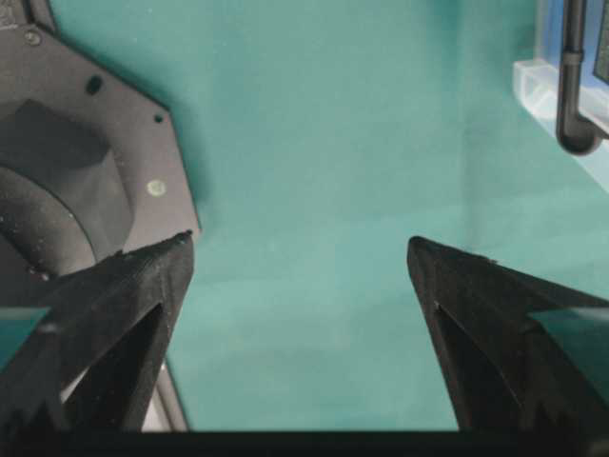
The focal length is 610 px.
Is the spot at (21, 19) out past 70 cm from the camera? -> No
